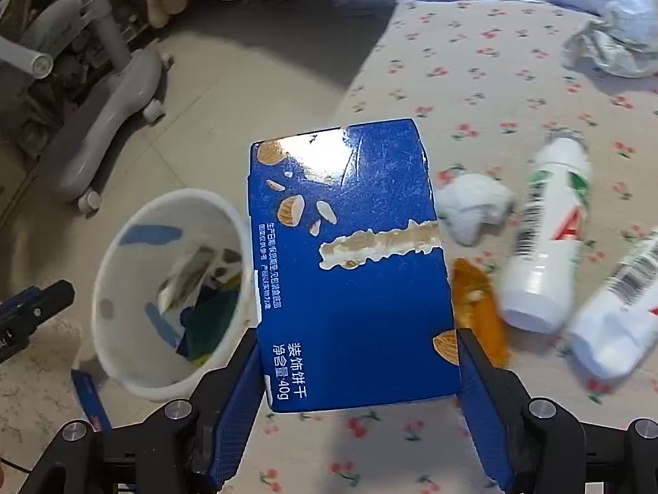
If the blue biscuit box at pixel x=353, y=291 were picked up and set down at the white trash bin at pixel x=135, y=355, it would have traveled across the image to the left.
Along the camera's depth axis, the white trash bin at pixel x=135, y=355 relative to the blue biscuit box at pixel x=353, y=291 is farther.
